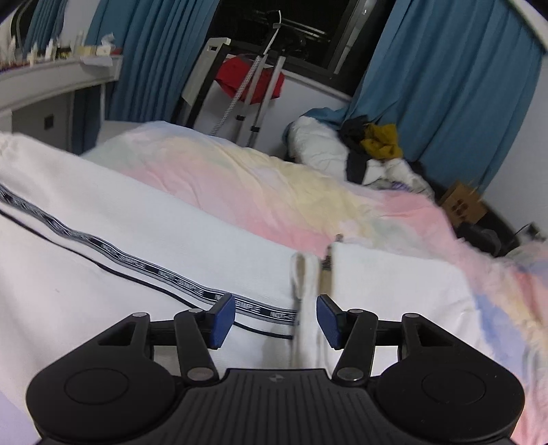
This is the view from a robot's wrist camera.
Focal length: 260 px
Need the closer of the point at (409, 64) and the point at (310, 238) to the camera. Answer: the point at (310, 238)
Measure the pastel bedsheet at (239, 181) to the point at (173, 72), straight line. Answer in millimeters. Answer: 1372 mm
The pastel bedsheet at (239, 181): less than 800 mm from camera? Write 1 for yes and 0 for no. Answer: 1
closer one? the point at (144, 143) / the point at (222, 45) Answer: the point at (144, 143)
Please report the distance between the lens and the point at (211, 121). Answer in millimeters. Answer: 1471 mm
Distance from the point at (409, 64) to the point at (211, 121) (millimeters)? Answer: 1319 mm
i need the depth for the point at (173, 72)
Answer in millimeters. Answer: 1263 mm
